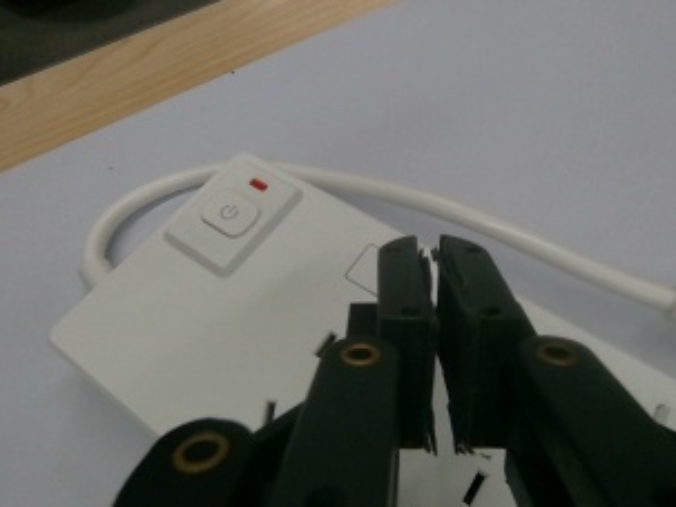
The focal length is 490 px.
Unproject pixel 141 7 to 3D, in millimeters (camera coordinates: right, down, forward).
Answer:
(-560, -705, 1427)

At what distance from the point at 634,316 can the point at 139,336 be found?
154 mm

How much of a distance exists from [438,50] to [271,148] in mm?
97

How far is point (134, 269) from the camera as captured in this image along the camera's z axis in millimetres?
153

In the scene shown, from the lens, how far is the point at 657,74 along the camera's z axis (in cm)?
20.8

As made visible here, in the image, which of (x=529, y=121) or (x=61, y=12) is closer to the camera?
(x=529, y=121)

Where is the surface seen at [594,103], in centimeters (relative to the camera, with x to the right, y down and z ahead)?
(11.3, -6.6, 20.3)

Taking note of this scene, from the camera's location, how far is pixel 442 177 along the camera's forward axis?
191 mm

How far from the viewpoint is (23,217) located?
0.202 metres

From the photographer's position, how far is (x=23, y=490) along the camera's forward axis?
0.148 metres

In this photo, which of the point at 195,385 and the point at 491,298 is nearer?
the point at 491,298

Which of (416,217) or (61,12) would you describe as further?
(61,12)

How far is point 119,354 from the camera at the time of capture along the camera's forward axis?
139mm

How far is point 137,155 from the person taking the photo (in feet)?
0.701

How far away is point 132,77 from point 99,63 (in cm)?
2.5

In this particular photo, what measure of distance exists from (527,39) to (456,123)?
0.228ft

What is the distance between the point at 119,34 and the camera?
137.1cm

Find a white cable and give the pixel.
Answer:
(527, 244)
